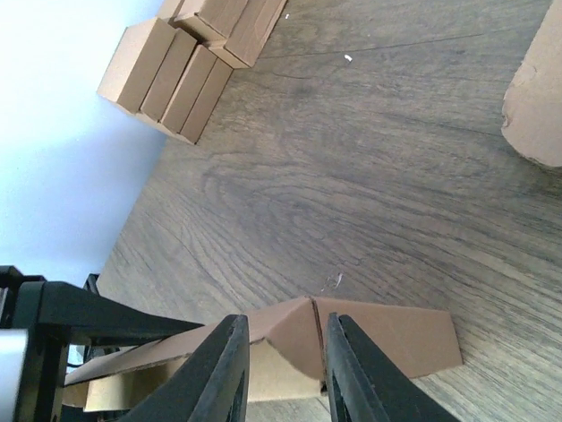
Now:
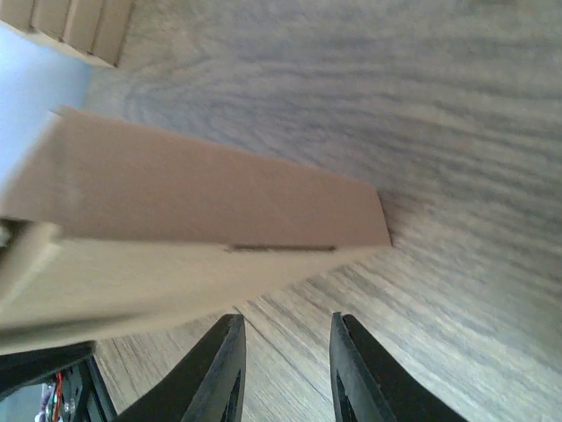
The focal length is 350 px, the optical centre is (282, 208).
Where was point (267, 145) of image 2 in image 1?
[349, 253]
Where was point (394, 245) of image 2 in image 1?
[464, 363]
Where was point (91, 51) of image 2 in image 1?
[179, 131]
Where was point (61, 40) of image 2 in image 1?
[158, 121]
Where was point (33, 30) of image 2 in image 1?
[139, 112]
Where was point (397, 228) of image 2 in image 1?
[467, 348]
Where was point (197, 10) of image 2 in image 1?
[285, 121]
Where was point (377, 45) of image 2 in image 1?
[453, 198]
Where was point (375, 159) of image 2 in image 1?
[449, 289]
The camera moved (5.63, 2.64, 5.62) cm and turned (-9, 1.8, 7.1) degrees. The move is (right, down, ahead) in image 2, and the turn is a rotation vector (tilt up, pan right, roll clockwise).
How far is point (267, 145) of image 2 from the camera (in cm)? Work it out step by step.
Same point in image 1: (349, 253)
Lens distortion: small
Corrected for the turn = (349, 253) rotated by (9, -1.8, -7.1) degrees = (339, 190)
Disparity in x = 339 − 267 = 72 px
Pixels from centre = 339 − 282 = 57 px
Depth = (focal length × move right − pixels from centre × move ahead) / disparity = (350 × 5.63 − 57 × 5.62) / 72 = (1970.5 − 320.34) / 72 = 1650.16 / 72 = 22.9 cm
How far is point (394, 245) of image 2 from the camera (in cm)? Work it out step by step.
Same point in image 1: (464, 363)
Lens distortion: small
Corrected for the turn = (464, 363) rotated by (9, -1.8, -7.1) degrees = (455, 278)
Disparity in x = 455 − 394 = 61 px
Pixels from centre = 455 − 282 = 173 px
Depth = (focal length × move right − pixels from centre × move ahead) / disparity = (350 × 5.63 − 173 × 5.62) / 61 = (1970.5 − 972.26) / 61 = 998.24 / 61 = 16.4 cm
